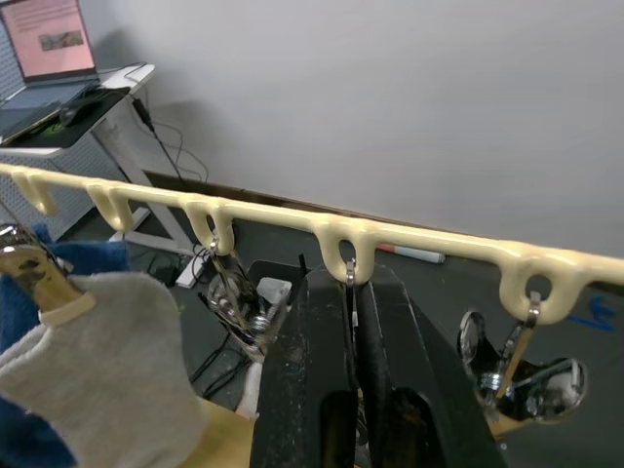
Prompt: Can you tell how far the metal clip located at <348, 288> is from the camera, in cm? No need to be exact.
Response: 8 centimeters.

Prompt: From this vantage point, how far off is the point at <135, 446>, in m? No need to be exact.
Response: 0.22 meters.

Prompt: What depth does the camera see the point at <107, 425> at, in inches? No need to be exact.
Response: 8 inches.

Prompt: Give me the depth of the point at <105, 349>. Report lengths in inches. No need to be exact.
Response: 7 inches.

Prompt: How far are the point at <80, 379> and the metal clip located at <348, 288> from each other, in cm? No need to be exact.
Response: 16 centimeters.

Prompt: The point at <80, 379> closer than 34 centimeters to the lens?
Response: Yes.

